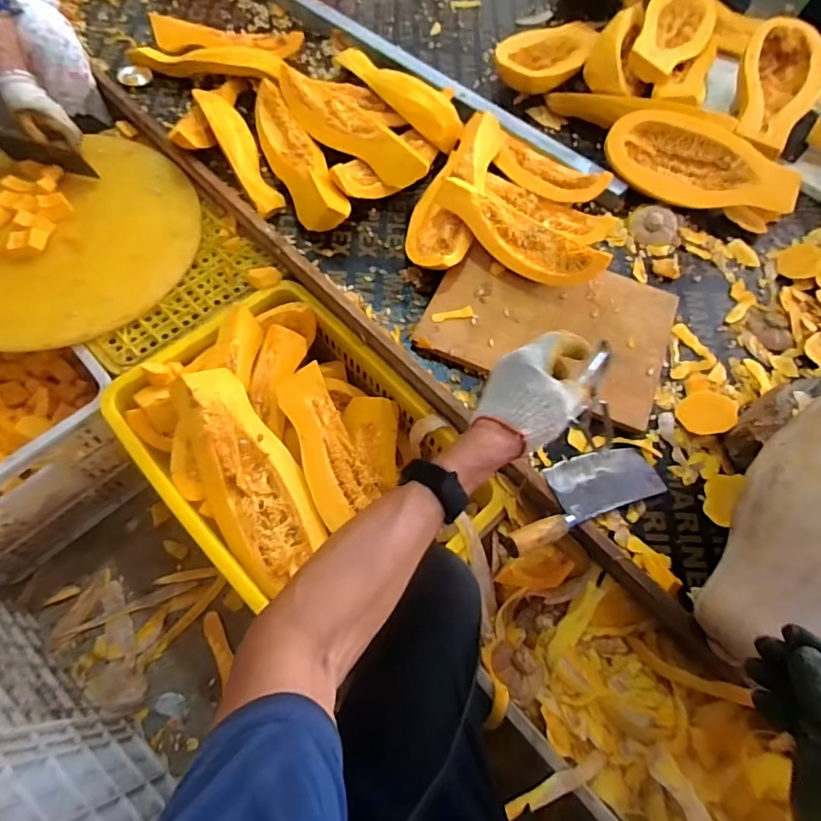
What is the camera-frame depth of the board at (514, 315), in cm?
86.0
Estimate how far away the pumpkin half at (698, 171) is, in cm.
100.4
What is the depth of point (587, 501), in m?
0.712
